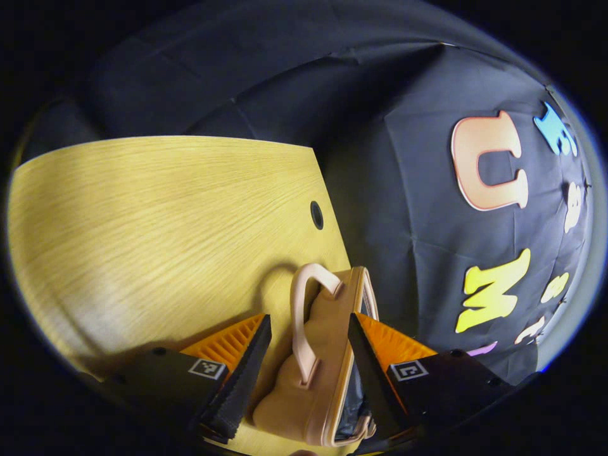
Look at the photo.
Estimate depth: point <338, 157>. Tell me briefly.
Around 40.8 centimeters.

which one is more distant point <316, 205> or point <278, 349>
Answer in a sentence.
Point <316, 205> is farther.

Please report the distance between the lens and point <270, 97>. Tell me briefly.
35.2 centimeters from the camera.

Tell me the distance from the camera to point <281, 245>. Answer in a sentence.
I'd estimate 20.0 centimeters.

Looking at this photo, is point <342, 244> or point <402, 102> farther from where the picture was taken? Answer in a sentence.
Point <342, 244> is farther.

